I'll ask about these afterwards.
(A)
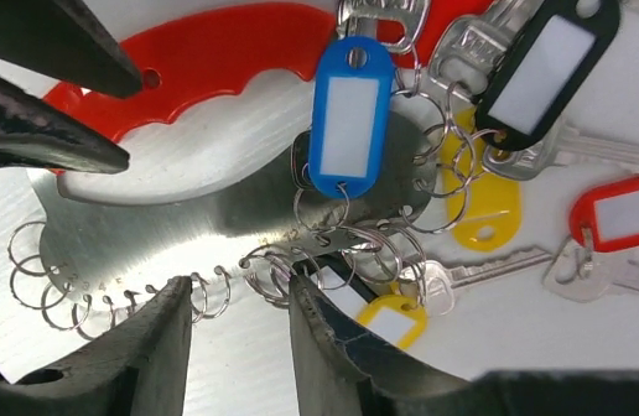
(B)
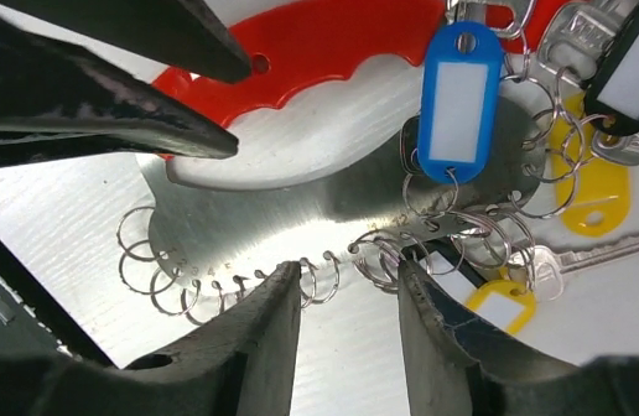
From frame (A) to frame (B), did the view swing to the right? No
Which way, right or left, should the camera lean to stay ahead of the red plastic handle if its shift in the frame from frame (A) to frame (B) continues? Right
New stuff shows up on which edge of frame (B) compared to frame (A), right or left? Left
